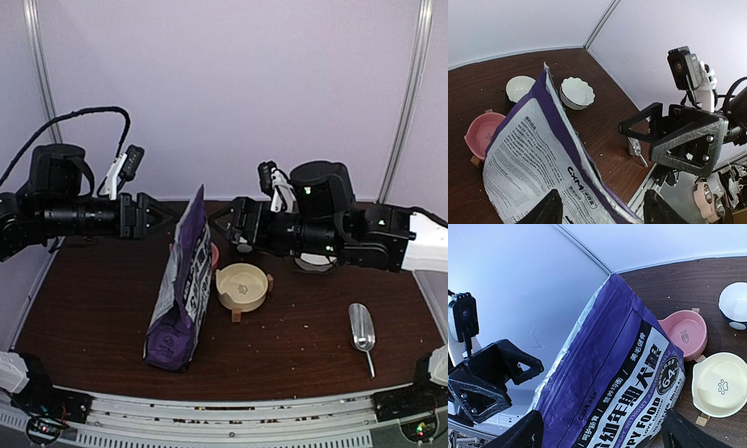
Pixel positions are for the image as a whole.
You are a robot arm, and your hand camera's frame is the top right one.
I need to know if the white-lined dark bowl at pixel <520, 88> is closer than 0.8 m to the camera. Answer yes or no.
Yes
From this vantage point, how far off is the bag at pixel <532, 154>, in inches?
7.3 in, roughly.
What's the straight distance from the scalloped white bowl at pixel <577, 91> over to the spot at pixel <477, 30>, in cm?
Somewhere around 44.5 cm.
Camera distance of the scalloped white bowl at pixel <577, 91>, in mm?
Around 598 mm.
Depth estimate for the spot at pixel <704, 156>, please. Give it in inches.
It's roughly 5.2 in from the lens.
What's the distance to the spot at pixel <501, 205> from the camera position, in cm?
Estimated at 22.7 cm.
